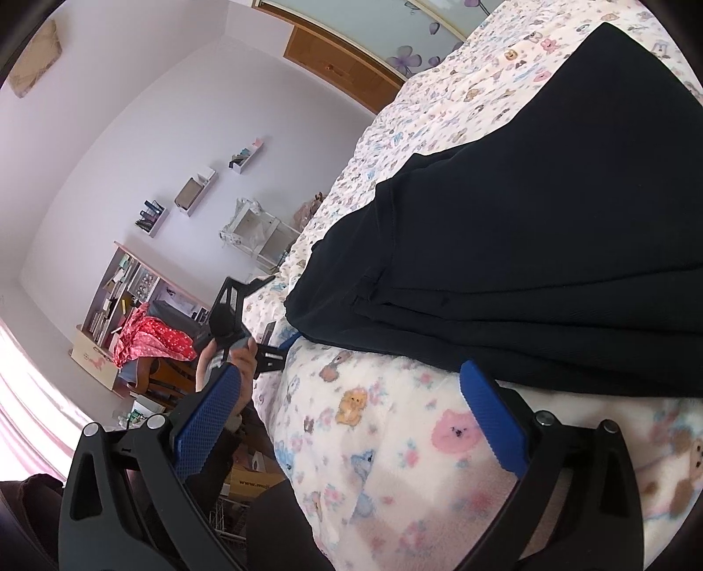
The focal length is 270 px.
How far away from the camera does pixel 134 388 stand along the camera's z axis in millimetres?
937

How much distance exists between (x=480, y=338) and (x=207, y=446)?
0.13m

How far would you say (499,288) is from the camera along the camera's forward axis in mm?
130

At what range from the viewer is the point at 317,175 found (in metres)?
2.67

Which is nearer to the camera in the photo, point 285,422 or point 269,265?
point 285,422

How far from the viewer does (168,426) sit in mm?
64

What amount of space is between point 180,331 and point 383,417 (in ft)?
4.12

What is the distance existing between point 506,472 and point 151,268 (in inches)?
97.33

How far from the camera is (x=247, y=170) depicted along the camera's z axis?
7.741ft

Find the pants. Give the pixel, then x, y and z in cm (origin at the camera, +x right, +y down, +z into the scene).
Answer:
[549,220], at (10.6, -3.5, 11.3)

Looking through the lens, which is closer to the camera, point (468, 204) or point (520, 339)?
point (520, 339)

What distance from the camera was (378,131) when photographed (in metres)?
0.87

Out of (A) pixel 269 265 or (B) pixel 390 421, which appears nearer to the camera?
(B) pixel 390 421

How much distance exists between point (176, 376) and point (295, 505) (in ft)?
4.02

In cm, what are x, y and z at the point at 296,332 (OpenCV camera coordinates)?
(-8.6, 7.4, 42.3)

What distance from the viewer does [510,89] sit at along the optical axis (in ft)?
0.75

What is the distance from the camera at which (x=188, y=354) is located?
1069 millimetres

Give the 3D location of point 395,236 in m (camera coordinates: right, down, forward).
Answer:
(0.043, -0.047, 0.256)
